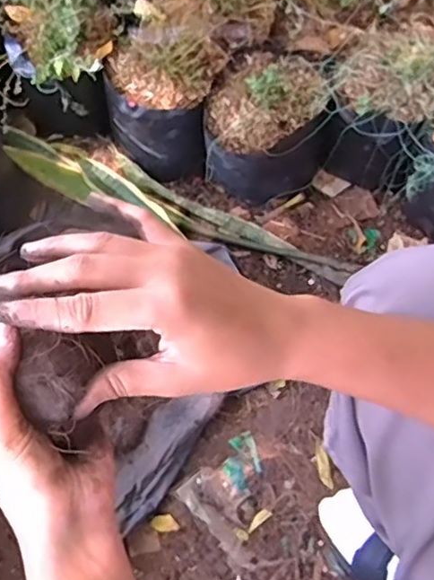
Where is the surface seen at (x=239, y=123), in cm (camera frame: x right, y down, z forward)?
(2.7, -20.2, 72.0)

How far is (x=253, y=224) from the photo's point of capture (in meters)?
0.837

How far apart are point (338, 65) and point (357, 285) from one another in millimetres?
427

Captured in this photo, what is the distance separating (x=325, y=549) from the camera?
2.263 ft

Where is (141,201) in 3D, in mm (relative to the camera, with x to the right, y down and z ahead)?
(-105, -123, 818)

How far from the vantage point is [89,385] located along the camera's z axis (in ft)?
0.975

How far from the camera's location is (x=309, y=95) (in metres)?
0.730

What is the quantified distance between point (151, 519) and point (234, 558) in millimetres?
102

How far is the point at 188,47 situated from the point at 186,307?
1.742ft

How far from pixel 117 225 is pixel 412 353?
557mm

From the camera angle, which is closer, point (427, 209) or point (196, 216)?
point (427, 209)

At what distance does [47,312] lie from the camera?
0.903ft

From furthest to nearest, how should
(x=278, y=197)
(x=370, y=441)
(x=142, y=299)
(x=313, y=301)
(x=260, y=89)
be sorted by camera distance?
(x=278, y=197)
(x=260, y=89)
(x=370, y=441)
(x=313, y=301)
(x=142, y=299)

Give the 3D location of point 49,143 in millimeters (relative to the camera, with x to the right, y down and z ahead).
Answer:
(-243, -213, 843)

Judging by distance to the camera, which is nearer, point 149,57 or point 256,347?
point 256,347

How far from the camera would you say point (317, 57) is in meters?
0.742

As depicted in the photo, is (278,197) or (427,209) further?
(278,197)

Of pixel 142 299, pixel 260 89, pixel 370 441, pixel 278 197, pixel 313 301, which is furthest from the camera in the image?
pixel 278 197

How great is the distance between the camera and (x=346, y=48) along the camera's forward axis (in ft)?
2.392

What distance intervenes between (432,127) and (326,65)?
0.152 m

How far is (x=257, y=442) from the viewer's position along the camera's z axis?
2.443 ft

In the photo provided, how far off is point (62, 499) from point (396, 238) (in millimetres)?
630

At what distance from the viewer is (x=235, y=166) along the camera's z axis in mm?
745
